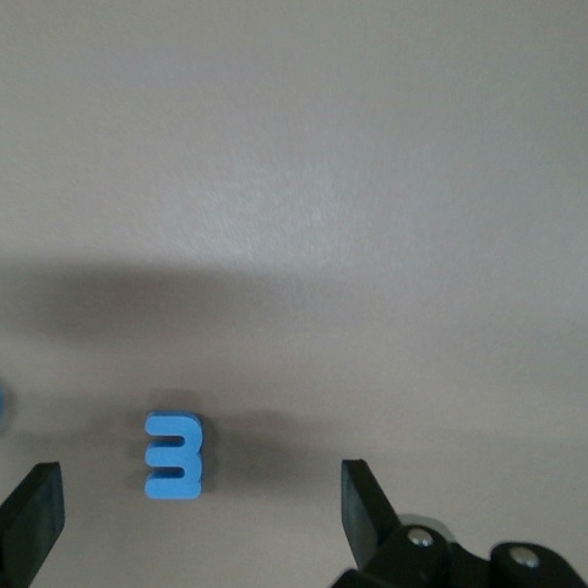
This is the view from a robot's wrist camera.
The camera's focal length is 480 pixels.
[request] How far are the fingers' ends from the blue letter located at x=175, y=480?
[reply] 0.04 meters
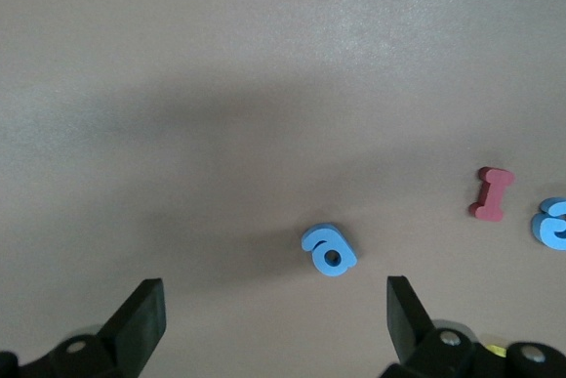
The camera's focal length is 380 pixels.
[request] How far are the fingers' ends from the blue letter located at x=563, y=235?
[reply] 0.19 meters
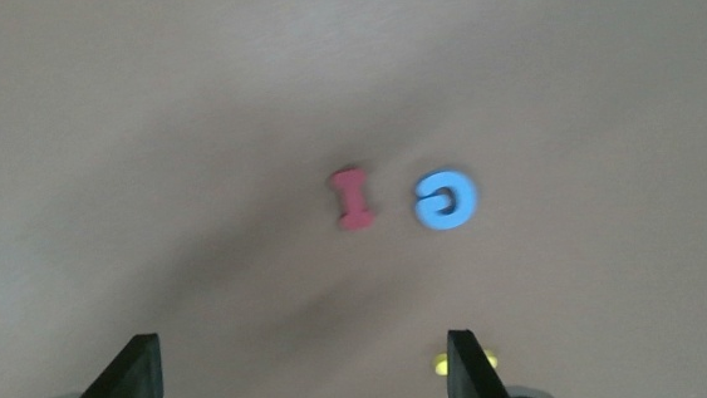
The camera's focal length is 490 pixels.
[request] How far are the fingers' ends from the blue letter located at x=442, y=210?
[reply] 0.12 meters
